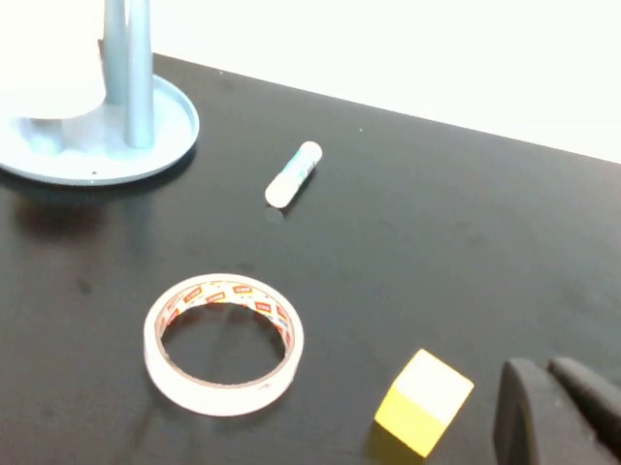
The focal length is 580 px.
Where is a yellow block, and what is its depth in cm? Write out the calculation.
Pixel: (424, 401)
Endpoints: (397, 438), (447, 365)
Size in the image = sqrt((447 - 397)**2 + (438 - 365)**2) = 88 px
True size ~ 4.8 cm
Depth = focal length * true size / size in the image = 580 * 4.8 / 88 = 31.6 cm
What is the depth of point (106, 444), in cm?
29.2
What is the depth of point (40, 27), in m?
0.343
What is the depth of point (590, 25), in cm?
55.6
